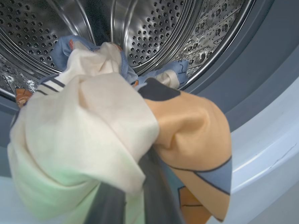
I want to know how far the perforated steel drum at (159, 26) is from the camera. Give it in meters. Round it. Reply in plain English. The perforated steel drum at (159, 26) sits 0.40 meters from the camera.
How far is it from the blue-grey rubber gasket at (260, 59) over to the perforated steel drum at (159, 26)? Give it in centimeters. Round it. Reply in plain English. The Euclidean distance from the blue-grey rubber gasket at (260, 59) to the perforated steel drum at (159, 26) measures 32 centimeters.
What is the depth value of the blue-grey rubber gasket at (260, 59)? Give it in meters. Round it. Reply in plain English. From where the picture was taken, the blue-grey rubber gasket at (260, 59) is about 0.14 meters away.
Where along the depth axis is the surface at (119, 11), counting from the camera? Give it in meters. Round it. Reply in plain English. The surface at (119, 11) sits 0.35 meters from the camera.
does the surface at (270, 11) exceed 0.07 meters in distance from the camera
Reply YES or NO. YES
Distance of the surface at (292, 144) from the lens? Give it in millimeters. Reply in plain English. Relative to the camera, the surface at (292, 144) sits at a depth of 170 millimeters.
